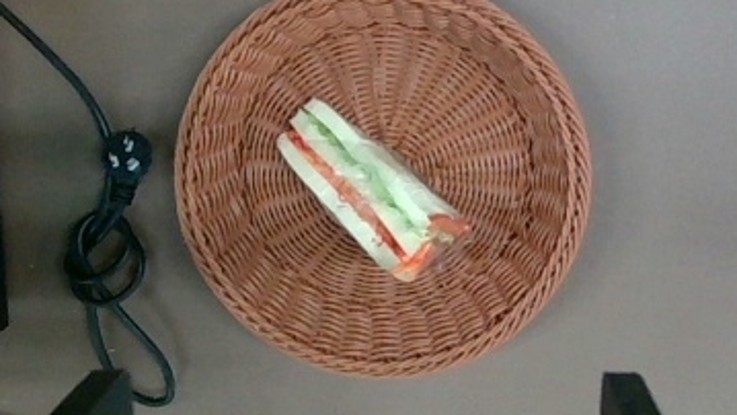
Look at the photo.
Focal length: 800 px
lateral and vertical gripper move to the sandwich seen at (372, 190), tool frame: Left 2.5cm; down 4.6cm.
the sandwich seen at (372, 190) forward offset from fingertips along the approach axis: 34.8cm.
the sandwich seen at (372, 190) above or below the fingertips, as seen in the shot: Above.
